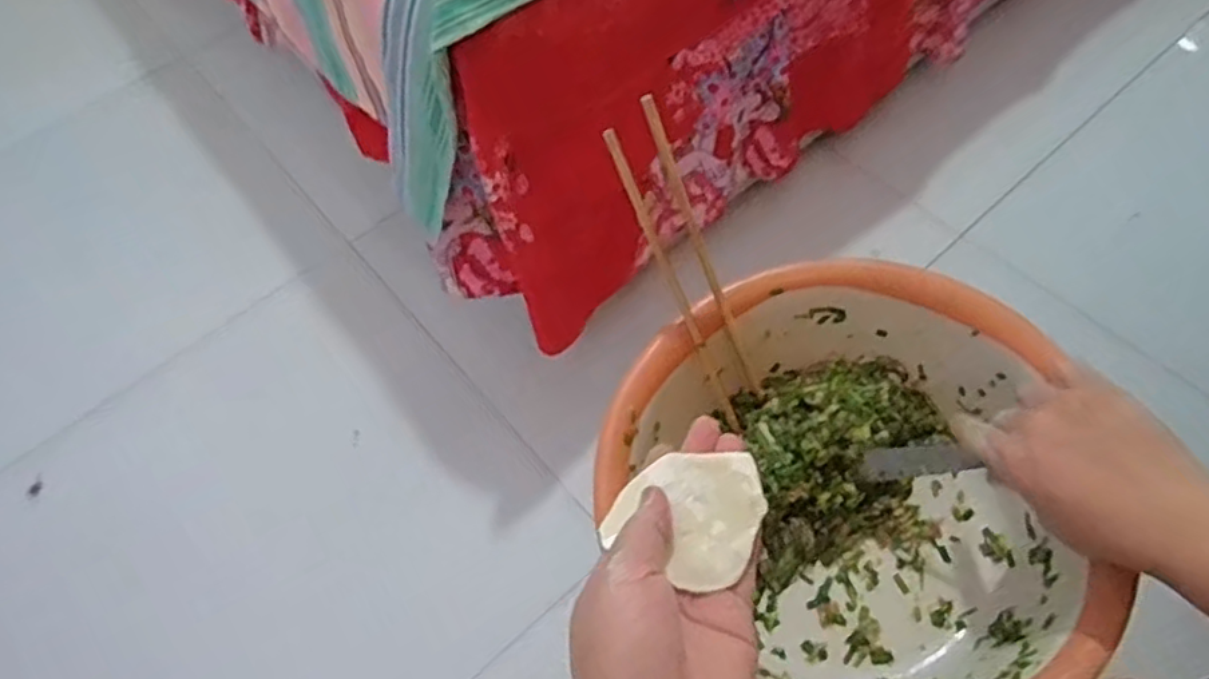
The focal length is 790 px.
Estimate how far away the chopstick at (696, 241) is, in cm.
48.9
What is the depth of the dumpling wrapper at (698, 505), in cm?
35.3
